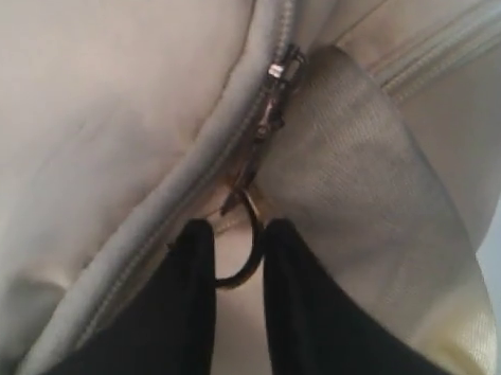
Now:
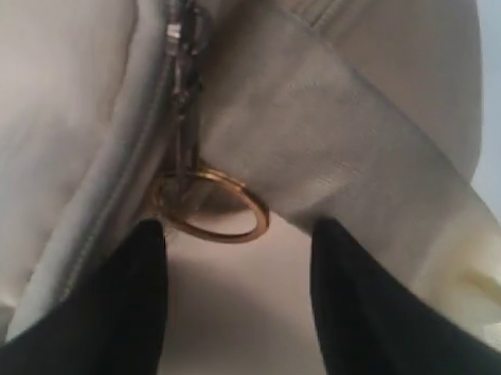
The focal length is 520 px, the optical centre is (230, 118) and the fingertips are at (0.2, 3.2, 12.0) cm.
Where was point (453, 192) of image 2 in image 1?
[463, 265]
